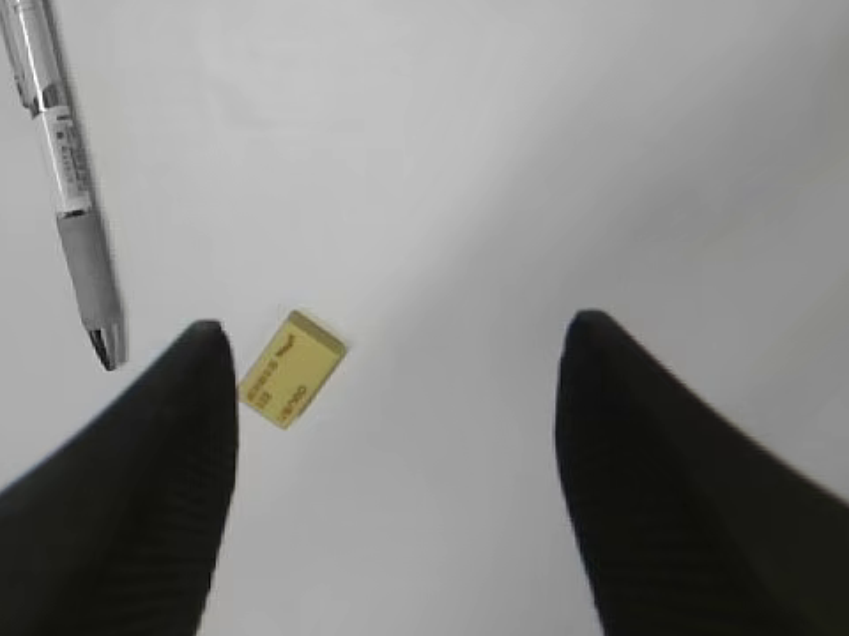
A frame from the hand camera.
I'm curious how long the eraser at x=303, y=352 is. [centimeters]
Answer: 3.5 cm
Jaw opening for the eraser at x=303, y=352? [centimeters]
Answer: 2.2 cm
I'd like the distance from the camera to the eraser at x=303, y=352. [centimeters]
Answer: 27.8 cm
